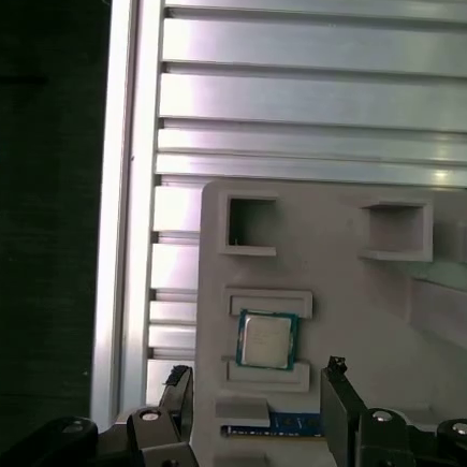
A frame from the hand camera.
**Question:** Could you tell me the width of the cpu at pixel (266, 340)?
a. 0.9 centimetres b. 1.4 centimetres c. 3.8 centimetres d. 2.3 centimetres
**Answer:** c

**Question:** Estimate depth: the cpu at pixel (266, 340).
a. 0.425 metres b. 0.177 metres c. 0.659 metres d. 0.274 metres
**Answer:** d

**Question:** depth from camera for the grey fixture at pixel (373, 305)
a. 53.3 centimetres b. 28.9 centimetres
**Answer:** b

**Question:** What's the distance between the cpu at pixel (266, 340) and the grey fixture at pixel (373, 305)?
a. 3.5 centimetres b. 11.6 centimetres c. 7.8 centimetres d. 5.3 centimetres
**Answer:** c

